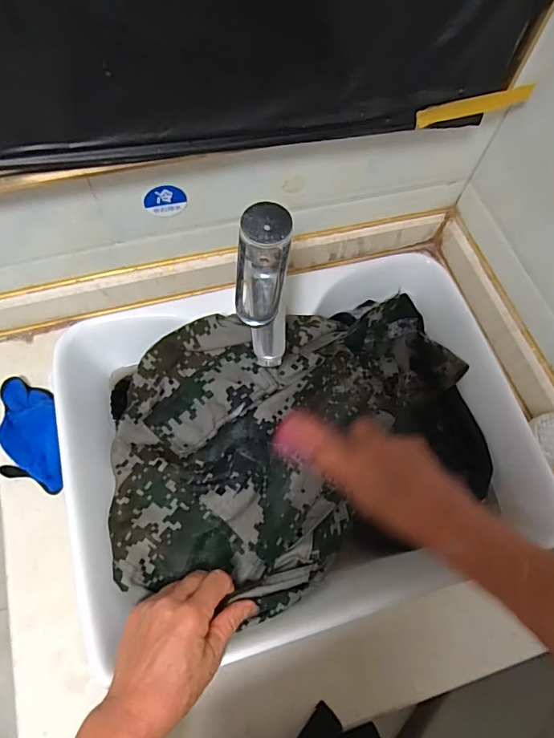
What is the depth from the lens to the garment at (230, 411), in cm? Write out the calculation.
Opposite edges: (117, 384), (458, 381)
Actual span parallel to the image plane ≈ 36.1 cm
Apparent span = sqrt((458 - 117)^2 + (384 - 381)^2) = 341 px
Focal length ≈ 470 px
Depth = focal length * actual span / apparent span = 470 * 36.1 / 341 = 49.8 cm
